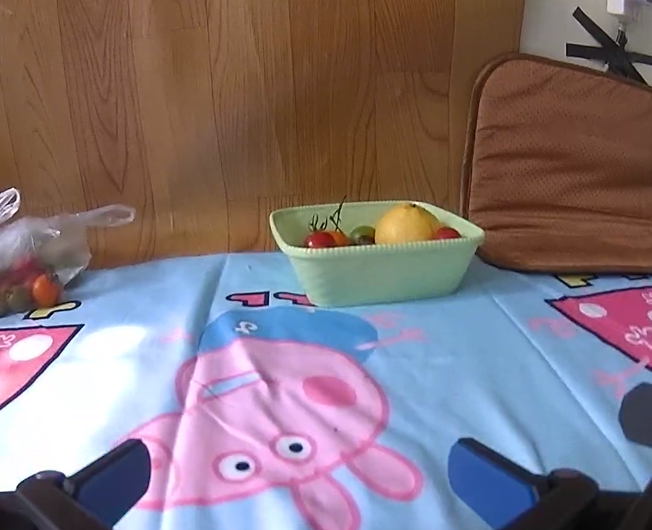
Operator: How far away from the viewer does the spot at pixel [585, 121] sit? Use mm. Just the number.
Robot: 526
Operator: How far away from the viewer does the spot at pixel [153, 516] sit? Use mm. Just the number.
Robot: 186
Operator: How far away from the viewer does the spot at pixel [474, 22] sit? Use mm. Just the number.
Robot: 480
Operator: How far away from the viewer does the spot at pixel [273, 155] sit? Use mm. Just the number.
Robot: 542
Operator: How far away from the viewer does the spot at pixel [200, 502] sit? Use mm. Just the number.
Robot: 195
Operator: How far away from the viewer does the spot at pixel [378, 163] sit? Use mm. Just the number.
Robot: 559
